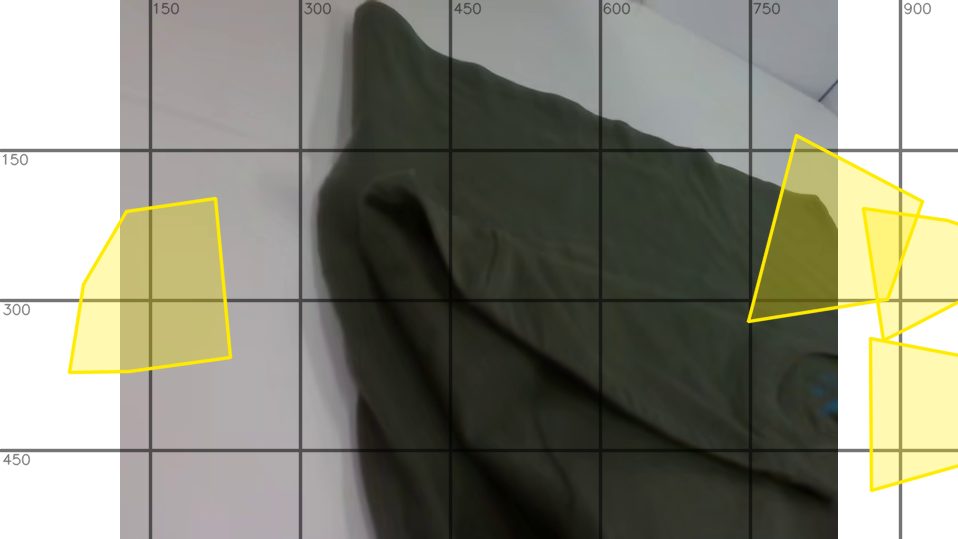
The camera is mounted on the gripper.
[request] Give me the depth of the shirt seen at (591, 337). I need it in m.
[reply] 0.309 metres
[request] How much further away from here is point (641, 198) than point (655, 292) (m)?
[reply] 0.080 metres
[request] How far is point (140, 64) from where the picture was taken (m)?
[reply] 0.289 metres
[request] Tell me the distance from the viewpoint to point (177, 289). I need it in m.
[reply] 0.218 metres
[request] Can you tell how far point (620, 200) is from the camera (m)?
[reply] 0.433 metres
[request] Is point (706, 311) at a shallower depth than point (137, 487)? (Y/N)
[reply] N
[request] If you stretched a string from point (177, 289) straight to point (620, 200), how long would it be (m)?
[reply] 0.290 metres
